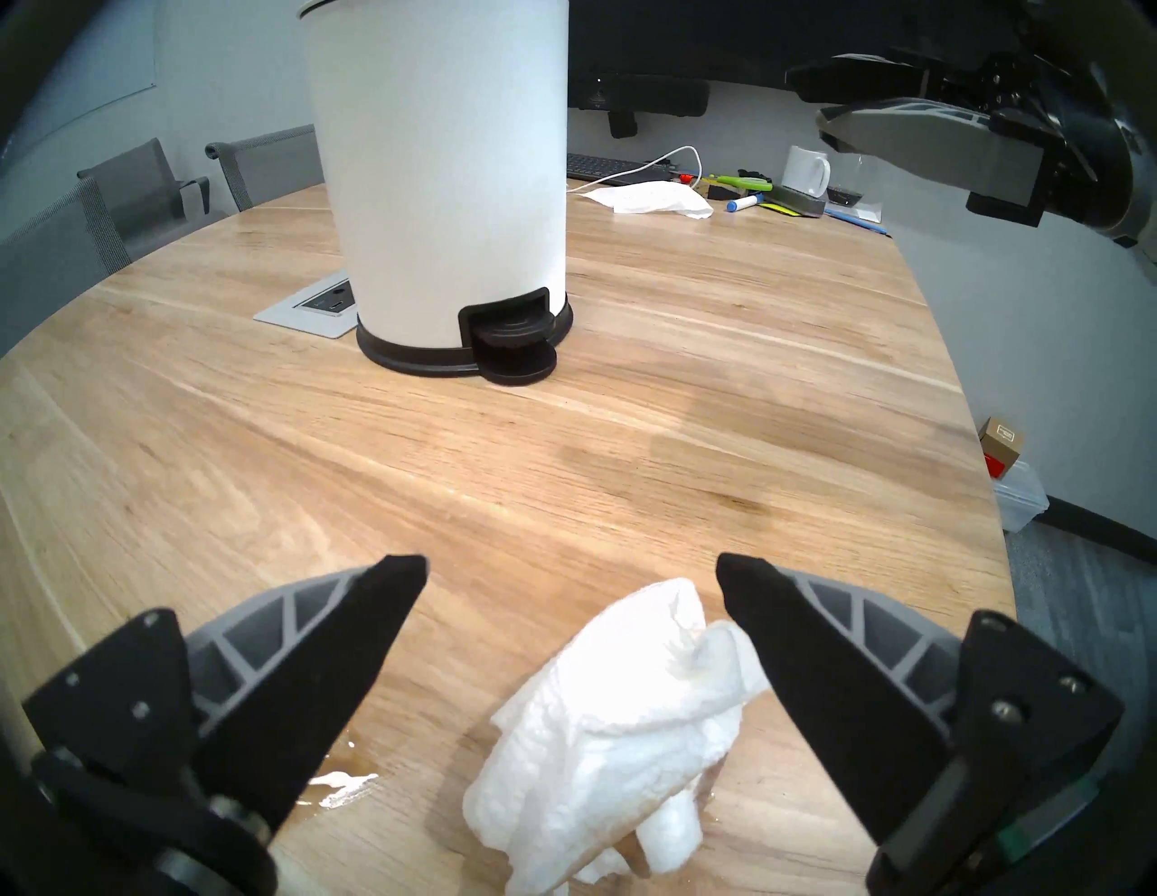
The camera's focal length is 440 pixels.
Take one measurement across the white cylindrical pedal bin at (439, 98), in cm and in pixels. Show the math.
Real span ≈ 15.6 cm
Edges: (328, 193), (565, 190)
Span in the image = sqrt((565 - 328)^2 + (193 - 190)^2) = 237 px
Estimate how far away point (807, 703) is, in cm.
7.1
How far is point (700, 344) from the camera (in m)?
0.358
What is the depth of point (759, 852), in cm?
11.8
